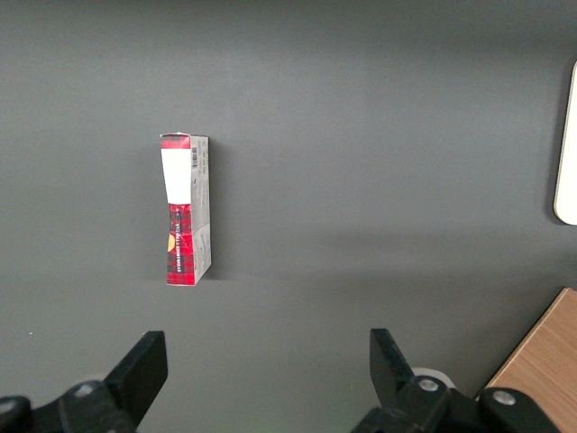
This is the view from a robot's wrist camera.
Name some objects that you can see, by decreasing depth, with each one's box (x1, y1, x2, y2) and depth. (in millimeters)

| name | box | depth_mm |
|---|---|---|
| brown wooden board | [488, 288, 577, 433] | 547 |
| red and white box | [160, 133, 211, 286] | 435 |

